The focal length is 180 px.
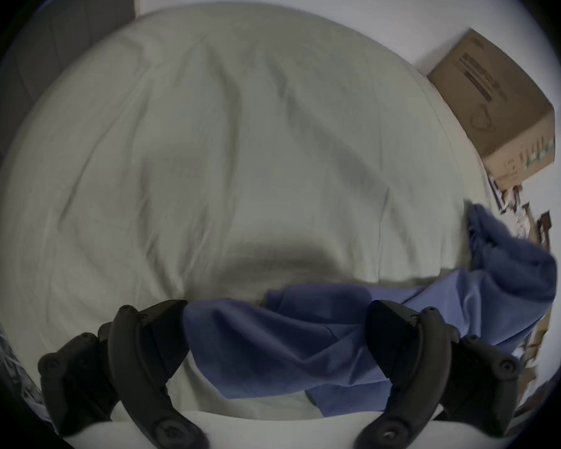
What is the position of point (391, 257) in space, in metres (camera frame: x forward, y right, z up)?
(0.110, 0.078, -0.024)

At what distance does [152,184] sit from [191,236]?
3.9cm

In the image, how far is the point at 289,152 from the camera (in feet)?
0.352

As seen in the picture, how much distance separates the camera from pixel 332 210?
10.5 centimetres

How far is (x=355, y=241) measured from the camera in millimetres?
104

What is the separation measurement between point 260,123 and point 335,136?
0.057 metres

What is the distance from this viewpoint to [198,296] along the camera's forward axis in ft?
0.266

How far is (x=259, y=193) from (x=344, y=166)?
0.064 m

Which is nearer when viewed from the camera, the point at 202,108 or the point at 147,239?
the point at 147,239

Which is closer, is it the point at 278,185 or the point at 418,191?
the point at 278,185

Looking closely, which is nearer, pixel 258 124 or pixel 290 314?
pixel 290 314

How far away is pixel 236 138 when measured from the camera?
0.101 metres

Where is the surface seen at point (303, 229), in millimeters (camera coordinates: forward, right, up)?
(98, 13, -3)

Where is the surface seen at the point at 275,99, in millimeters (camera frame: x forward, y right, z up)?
(116, -4, 96)

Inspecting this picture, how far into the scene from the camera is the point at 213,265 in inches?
3.34

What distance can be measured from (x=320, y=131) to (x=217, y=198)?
8.8 cm

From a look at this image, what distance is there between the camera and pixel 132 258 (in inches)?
2.86

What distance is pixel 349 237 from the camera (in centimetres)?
10.4

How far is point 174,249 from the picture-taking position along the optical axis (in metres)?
0.080

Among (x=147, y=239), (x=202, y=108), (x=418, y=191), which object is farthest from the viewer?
(x=418, y=191)

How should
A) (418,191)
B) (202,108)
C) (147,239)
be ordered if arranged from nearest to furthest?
(147,239), (202,108), (418,191)

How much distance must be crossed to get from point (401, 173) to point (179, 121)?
7.16 inches

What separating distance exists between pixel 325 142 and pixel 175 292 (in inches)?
5.24
